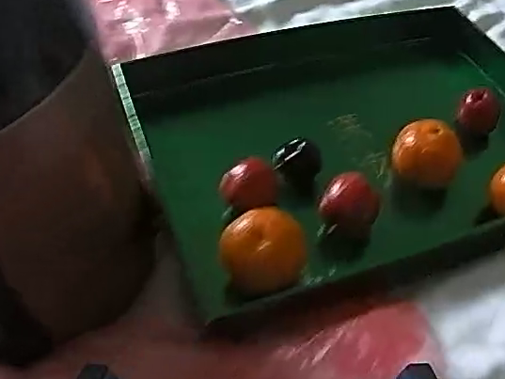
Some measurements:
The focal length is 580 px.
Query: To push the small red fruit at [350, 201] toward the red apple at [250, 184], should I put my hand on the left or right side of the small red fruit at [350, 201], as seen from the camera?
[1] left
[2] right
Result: [2] right
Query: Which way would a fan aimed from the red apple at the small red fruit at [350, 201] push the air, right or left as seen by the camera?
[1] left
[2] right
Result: [2] right
